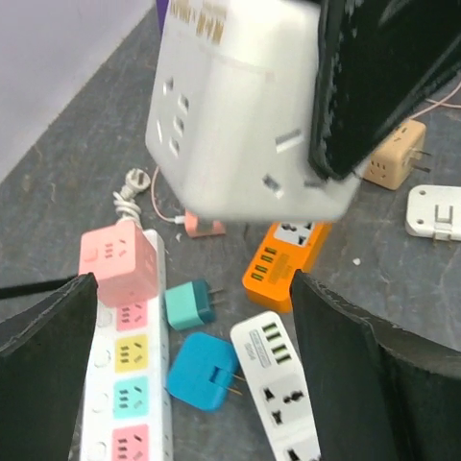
For someone opposite the camera, to bring the white power strip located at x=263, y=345 closer to the pink cube located at x=118, y=256, should I say move it to your left or right?
Right.
Scanning upward from the bottom edge of the image, which of the pink cube located at x=118, y=256 or the white power strip do you hit last?
The pink cube.
Project the centers of the pink cube located at x=118, y=256 and the white power strip onto the image's horizontal axis. Which end of the resulting interval, right or left, comes from the pink cube located at x=118, y=256?
Left.
If objects in the photo were listed from top to bottom, which of the white power strip or the pink cube located at x=118, y=256 would come later?
The white power strip.
